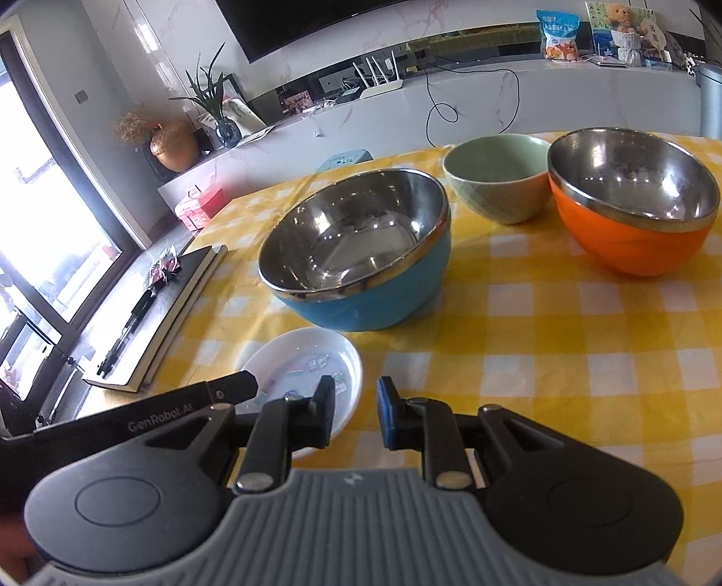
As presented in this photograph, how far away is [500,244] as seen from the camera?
0.236m

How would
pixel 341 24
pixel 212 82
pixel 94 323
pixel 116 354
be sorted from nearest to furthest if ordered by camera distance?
pixel 116 354 → pixel 341 24 → pixel 212 82 → pixel 94 323

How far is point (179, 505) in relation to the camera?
4.5 cm

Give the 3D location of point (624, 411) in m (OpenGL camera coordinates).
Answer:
(0.135, -0.054, -0.123)

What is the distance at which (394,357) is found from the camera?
206 millimetres

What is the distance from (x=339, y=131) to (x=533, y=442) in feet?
4.964

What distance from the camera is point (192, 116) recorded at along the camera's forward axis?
5.501 ft

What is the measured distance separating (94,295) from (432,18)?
2.487 m

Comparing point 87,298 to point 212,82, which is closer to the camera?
point 212,82

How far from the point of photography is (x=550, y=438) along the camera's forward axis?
0.218 feet

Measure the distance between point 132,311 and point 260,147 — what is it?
4.696 feet

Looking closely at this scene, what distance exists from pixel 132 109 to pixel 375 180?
2.266 meters

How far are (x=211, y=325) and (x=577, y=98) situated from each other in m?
1.417

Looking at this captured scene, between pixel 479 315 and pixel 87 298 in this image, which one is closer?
pixel 479 315

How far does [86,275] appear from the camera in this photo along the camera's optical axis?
1851 mm

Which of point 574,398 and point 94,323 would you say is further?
point 94,323

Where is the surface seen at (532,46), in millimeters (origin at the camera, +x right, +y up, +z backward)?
(778, 1131, -1008)

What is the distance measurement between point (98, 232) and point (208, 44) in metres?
1.522

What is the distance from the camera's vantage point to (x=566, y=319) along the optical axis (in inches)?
6.82

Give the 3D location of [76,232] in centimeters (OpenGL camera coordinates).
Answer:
(-196.6, 50.0, -173.8)

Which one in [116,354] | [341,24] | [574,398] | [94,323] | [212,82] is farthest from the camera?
[94,323]

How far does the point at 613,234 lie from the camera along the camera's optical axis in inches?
5.31

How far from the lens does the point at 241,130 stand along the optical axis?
159.5 centimetres
